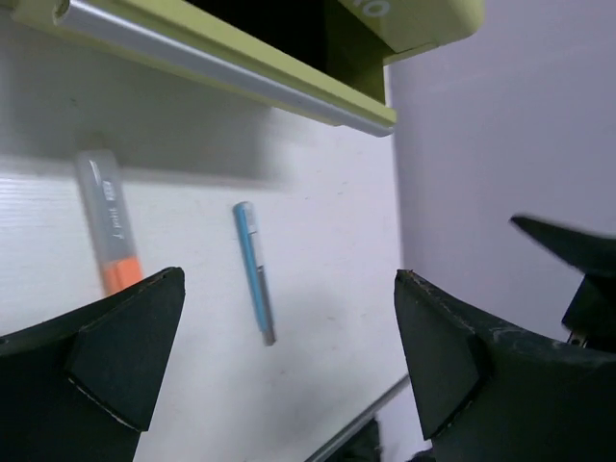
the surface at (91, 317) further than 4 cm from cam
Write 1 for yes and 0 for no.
1
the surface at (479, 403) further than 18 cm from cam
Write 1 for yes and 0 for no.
0
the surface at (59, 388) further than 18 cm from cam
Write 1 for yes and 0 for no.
0
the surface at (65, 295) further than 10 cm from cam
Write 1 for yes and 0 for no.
1
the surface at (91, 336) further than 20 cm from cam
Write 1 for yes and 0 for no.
0
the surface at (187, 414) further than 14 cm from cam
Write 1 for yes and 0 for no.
1
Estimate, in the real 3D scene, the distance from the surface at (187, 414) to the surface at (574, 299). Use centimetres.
Approx. 29.8 cm
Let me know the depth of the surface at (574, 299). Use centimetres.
Approx. 26.3 cm
